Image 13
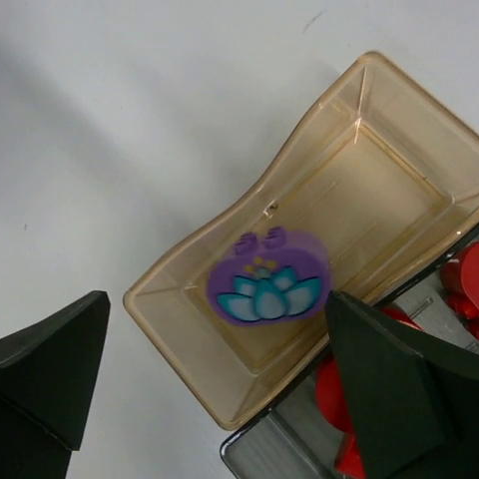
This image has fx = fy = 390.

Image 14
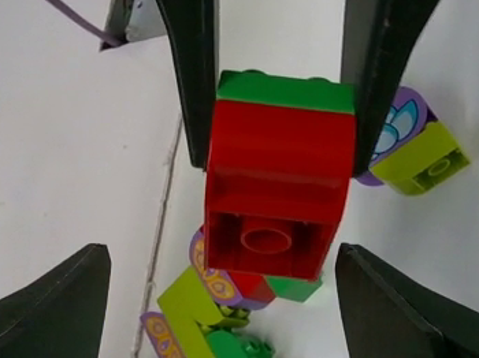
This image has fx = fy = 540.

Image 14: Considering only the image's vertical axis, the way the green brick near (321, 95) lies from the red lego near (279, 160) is up.
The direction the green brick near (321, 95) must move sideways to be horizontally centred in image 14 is left.
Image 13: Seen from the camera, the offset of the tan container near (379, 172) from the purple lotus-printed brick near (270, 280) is 65 millimeters right, 58 millimeters up and 32 millimeters forward.
